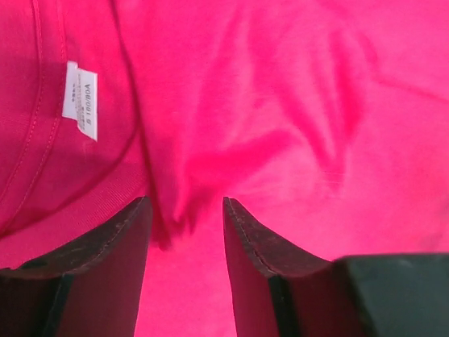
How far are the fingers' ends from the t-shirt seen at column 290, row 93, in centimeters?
10.7cm
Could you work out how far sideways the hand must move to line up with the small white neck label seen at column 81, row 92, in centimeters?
4.0cm left
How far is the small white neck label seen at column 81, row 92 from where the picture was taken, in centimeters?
12.2cm
